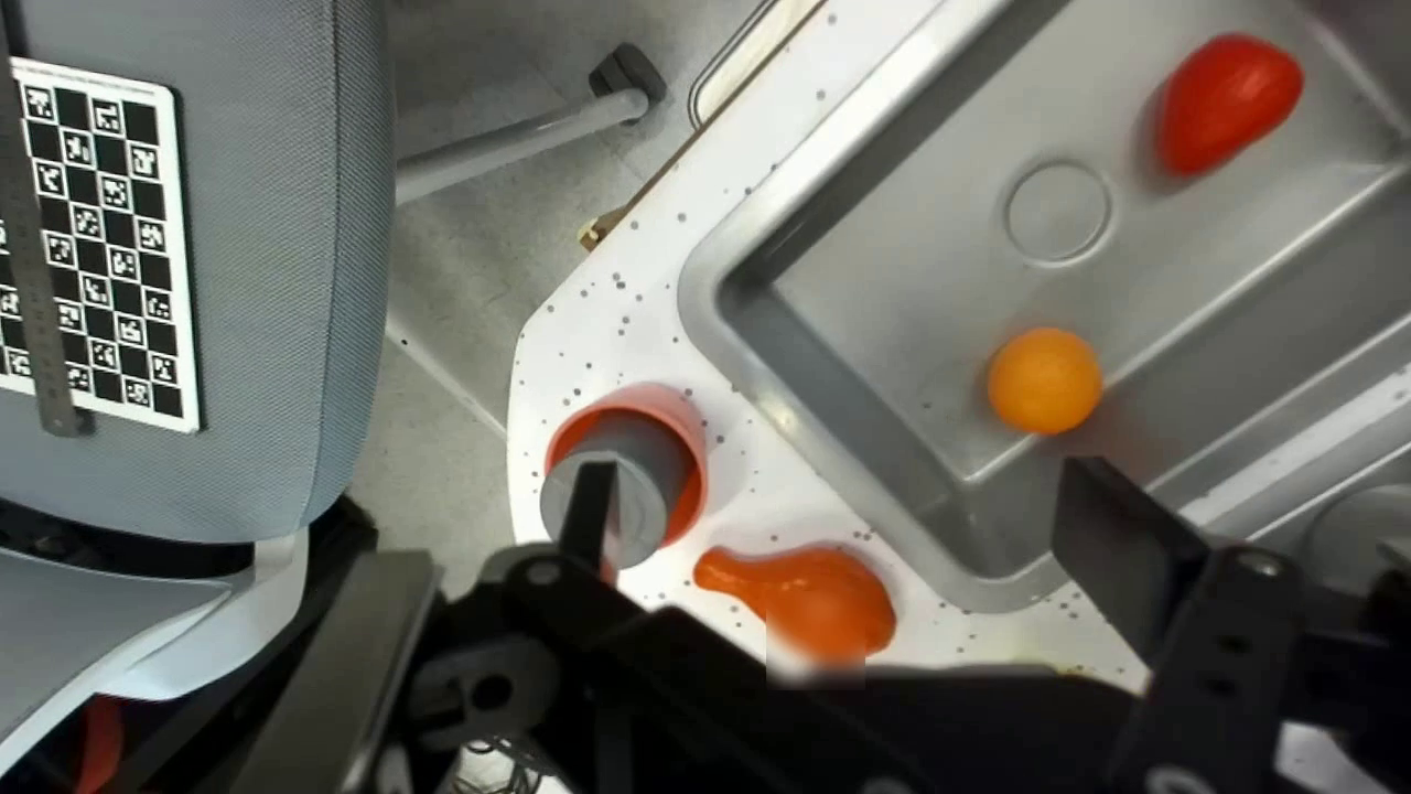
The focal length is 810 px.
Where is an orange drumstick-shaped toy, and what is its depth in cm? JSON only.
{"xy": [816, 601], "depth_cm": 29.9}
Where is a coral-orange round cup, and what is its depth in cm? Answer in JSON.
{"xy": [659, 399], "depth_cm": 29.1}
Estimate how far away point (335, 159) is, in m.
0.41
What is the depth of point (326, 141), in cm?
40.8
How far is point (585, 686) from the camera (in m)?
0.10
